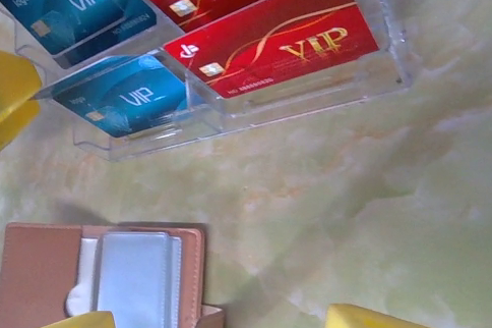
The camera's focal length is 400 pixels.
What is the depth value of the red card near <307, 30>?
6.6 inches

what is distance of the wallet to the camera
11.2 inches

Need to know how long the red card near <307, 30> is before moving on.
3.3 inches

